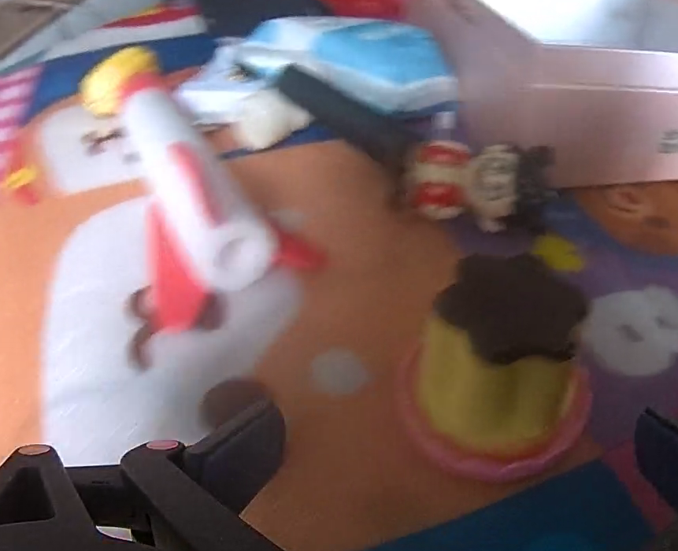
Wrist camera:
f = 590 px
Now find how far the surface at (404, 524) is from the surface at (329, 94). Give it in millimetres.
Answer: 185
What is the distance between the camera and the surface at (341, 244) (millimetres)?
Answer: 226
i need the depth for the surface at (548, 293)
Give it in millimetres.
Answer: 142
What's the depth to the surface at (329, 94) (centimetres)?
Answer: 25.6
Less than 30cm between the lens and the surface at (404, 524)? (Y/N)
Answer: Y
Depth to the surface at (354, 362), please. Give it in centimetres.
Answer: 18.3
